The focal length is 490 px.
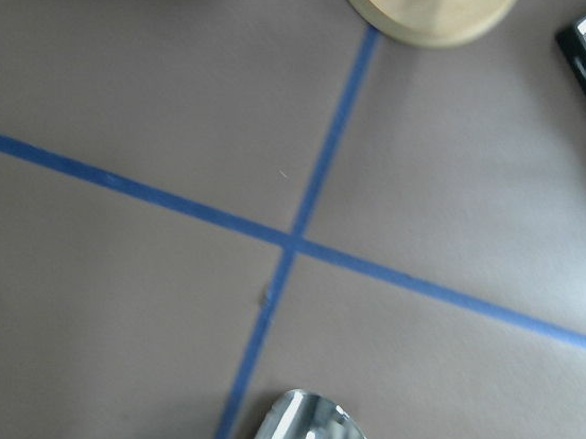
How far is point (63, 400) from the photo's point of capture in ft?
0.966

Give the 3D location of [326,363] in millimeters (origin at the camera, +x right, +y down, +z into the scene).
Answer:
(23, 99, 336)

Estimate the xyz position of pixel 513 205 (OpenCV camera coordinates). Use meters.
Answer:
(0.164, -0.011, 0.370)

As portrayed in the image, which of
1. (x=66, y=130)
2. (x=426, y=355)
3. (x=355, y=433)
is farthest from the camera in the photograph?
(x=426, y=355)

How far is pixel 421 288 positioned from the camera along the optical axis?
35.3 cm

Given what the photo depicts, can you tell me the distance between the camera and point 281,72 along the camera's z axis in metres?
0.324

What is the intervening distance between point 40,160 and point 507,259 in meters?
0.327

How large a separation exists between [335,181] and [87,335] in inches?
7.36

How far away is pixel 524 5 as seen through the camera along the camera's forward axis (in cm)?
36.9

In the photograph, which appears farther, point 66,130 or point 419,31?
point 419,31

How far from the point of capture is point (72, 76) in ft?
0.957

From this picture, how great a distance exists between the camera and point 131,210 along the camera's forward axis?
0.990 feet

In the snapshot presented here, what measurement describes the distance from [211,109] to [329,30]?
0.097 meters

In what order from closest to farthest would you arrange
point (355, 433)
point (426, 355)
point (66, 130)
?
point (66, 130)
point (355, 433)
point (426, 355)

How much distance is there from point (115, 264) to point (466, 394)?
266mm

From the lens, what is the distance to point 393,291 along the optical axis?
348 millimetres

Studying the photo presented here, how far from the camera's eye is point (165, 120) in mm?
306

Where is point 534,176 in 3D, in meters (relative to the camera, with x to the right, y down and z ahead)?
(0.181, -0.032, 0.374)

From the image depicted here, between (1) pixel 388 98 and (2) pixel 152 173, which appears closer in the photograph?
(2) pixel 152 173

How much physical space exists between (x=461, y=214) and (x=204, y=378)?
0.698ft

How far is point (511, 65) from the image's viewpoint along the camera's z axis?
0.367 metres

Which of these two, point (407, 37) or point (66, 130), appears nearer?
point (66, 130)

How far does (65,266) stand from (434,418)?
27.5 centimetres
